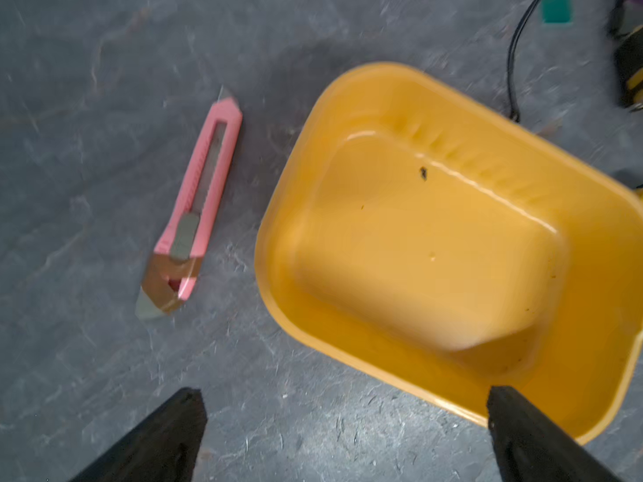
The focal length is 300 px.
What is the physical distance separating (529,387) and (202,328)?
0.842 feet

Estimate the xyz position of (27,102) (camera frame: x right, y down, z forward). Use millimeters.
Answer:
(-214, -95, 229)

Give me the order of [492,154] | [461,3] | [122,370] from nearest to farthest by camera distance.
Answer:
[492,154], [122,370], [461,3]

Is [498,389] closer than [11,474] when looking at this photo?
Yes

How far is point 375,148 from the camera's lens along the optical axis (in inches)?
9.33

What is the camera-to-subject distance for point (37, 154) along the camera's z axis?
0.228 m

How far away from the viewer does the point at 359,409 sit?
0.752 ft

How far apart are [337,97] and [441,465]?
0.268 meters

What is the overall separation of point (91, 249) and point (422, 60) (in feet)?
0.962

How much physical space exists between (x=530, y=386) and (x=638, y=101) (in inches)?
9.54

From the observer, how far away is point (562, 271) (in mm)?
239

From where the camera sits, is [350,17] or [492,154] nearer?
[492,154]

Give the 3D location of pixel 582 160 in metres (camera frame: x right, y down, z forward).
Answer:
(0.228, -0.066, 0.245)

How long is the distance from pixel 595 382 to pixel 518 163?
148 millimetres

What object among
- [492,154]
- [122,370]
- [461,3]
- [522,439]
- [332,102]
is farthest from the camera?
[461,3]

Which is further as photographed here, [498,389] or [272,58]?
[272,58]

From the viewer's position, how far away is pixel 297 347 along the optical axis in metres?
0.229

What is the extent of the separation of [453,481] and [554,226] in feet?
0.698

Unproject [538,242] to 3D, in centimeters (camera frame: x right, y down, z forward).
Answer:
(18.4, 0.1, 24.0)

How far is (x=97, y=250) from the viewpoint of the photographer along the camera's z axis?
0.227 m

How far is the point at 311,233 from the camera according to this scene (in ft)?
0.759

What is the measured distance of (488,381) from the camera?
0.754 ft

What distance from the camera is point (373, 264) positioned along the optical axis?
232 millimetres
